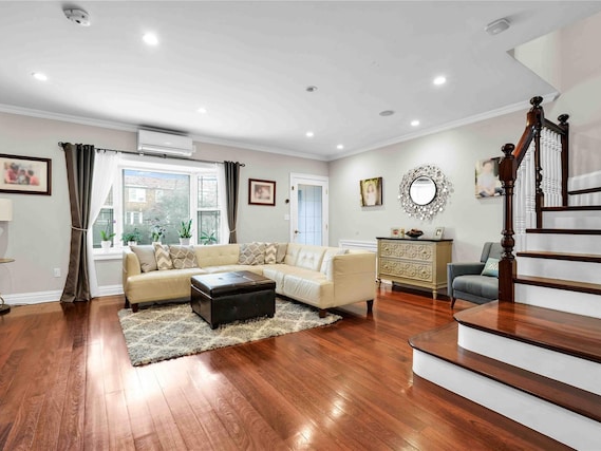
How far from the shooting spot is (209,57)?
270 centimetres

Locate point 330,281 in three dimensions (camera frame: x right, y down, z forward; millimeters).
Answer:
(334, 650, 3488)

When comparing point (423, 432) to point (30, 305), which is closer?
point (423, 432)

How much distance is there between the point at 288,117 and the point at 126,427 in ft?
12.9

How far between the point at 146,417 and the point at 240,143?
4822mm

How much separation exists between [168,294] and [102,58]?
8.81ft

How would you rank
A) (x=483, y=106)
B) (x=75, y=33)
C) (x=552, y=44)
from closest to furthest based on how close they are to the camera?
(x=75, y=33) → (x=552, y=44) → (x=483, y=106)

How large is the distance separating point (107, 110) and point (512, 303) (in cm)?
505

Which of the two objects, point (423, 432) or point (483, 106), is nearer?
point (423, 432)

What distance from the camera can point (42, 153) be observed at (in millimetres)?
4007

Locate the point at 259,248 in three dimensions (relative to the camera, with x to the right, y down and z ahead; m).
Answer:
(-0.71, 0.39, 5.03)

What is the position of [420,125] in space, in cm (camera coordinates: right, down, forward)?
(187, -157, 478)

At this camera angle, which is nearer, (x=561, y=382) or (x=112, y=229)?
(x=561, y=382)

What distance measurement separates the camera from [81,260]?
4144mm

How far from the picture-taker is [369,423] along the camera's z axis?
167 cm

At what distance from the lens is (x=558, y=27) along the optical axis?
2440mm

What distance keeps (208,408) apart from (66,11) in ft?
9.39

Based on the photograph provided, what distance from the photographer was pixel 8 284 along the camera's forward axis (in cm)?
380

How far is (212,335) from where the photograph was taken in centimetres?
287

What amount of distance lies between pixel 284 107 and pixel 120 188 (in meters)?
2.99

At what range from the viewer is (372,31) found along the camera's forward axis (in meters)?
2.40

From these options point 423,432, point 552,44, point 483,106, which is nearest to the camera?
point 423,432

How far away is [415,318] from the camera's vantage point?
138 inches
